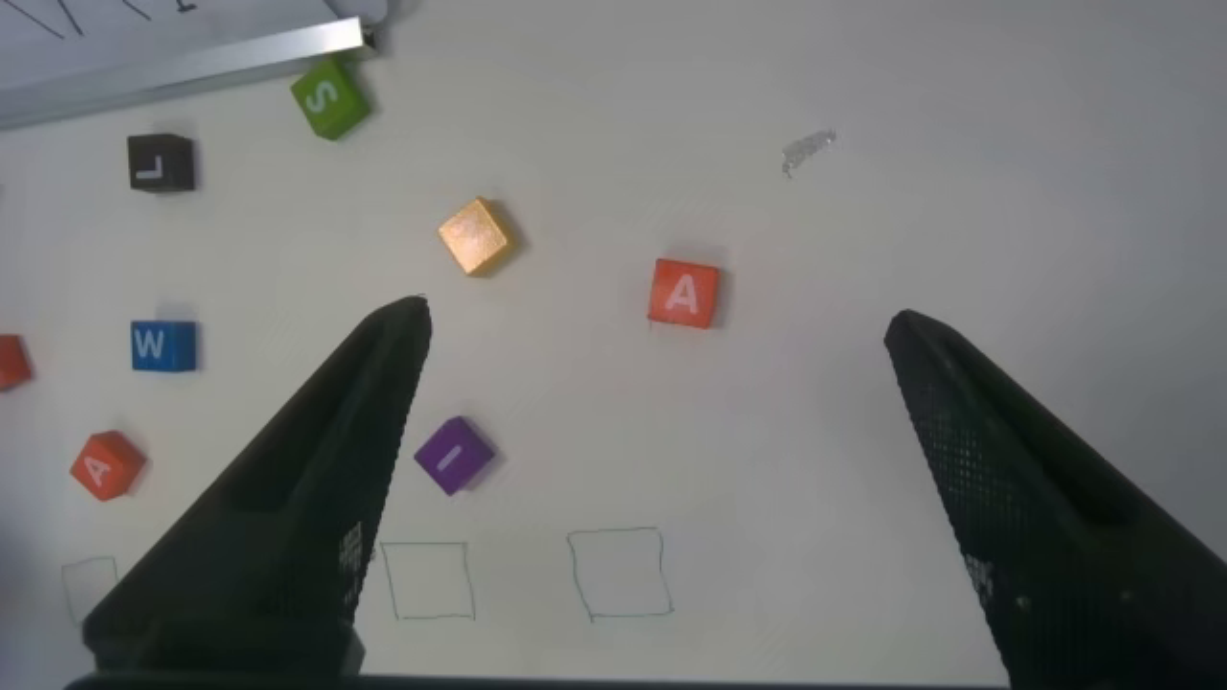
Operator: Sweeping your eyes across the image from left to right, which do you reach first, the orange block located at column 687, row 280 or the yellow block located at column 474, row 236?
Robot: the yellow block
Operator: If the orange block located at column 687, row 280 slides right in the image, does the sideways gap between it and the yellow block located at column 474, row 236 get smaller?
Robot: no
